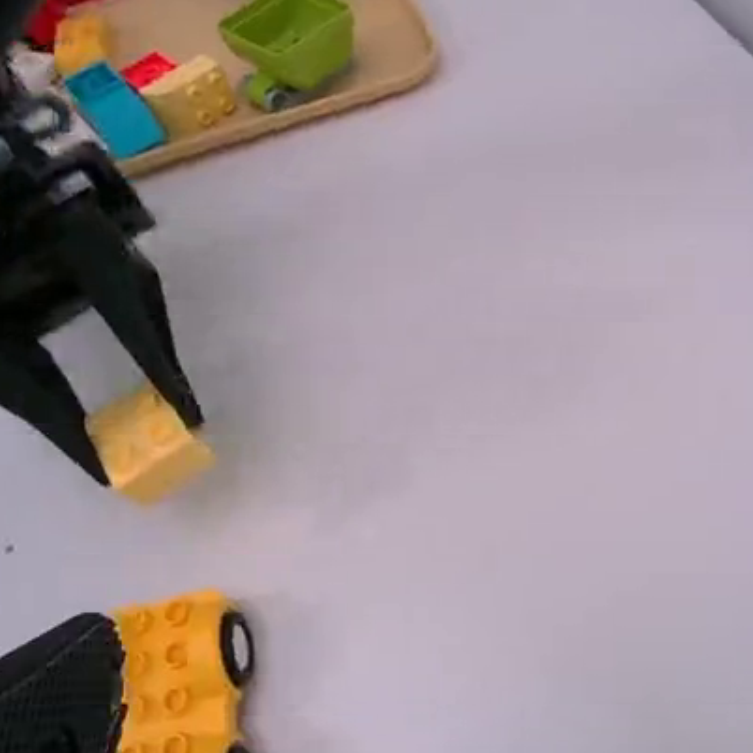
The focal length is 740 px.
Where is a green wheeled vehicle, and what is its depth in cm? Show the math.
Location: (289, 14)
Opposite edges: (254, 64), (343, 4)
Apparent span = √((343 - 254)² + (64 - 4)²) = 107 px
Physical span ≈ 6.8 cm
Depth = focal length · physical span / apparent span = 740 · 6.8 / 107 = 47.0 cm
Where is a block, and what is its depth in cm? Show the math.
Location: (148, 448)
Opposite edges: (122, 399), (174, 490)
Apparent span = √((174 - 122)² + (490 - 399)²) = 105 px
Physical span ≈ 4.0 cm
Depth = focal length · physical span / apparent span = 740 · 4.0 / 105 = 28.2 cm
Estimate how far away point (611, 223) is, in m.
0.394
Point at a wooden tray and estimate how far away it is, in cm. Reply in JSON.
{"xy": [169, 17], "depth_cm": 55.2}
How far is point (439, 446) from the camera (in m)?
0.332
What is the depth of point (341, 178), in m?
0.435
